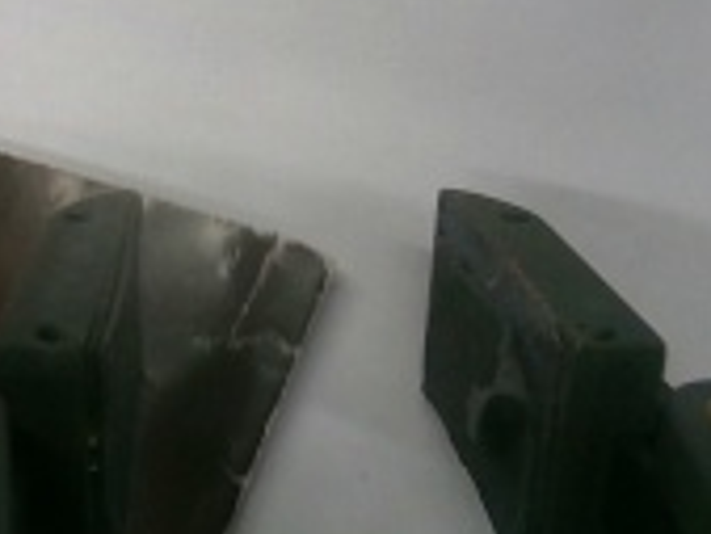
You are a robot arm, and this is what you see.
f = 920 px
Find the depth of the spot at pixel x=405, y=313.
a: 12.0cm
b: 20.0cm
c: 55.4cm
d: 33.3cm
-> a
Work out how far the spot at pixel x=283, y=271 is from the camera's viewpoint.
a: 26.7cm
b: 12.5cm
c: 5.8cm
-> b
Quick one: depth of the spot at pixel x=288, y=456?
a: 11.8cm
b: 21.6cm
-> a
Guess how far the spot at pixel x=494, y=157 is from the lens.
a: 8.3cm
b: 18.3cm
c: 12.4cm
d: 5.6cm
-> c
